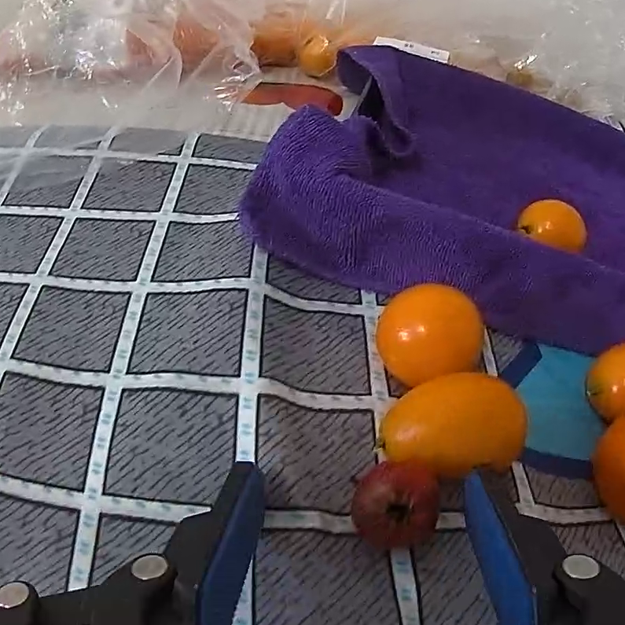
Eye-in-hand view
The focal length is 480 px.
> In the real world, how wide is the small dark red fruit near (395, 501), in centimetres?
around 2.1 cm
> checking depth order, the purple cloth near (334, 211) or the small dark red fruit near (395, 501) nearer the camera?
the small dark red fruit
